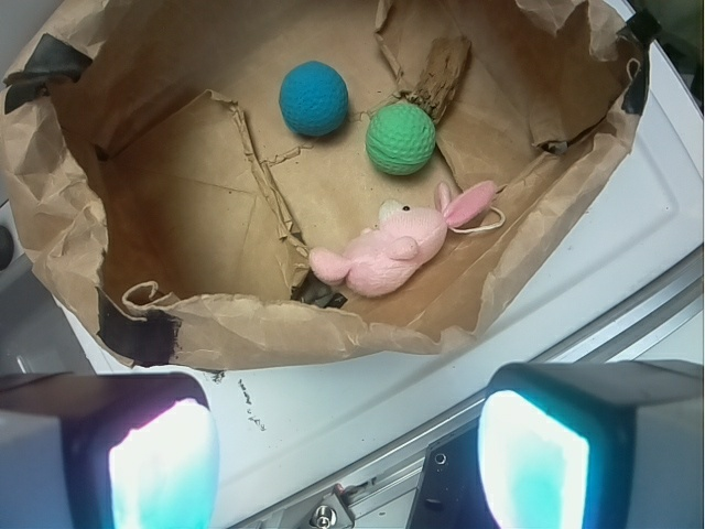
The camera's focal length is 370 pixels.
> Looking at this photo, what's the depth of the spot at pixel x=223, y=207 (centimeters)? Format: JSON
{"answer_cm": 23.4}
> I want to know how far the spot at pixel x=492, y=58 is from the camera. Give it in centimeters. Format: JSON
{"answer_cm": 21.9}
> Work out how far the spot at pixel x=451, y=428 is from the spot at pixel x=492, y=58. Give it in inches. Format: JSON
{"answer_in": 9.1}
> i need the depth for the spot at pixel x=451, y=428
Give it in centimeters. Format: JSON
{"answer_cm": 22.1}
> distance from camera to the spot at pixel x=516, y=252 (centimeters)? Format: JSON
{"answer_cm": 10.1}
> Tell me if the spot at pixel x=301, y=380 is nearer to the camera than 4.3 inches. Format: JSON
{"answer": false}
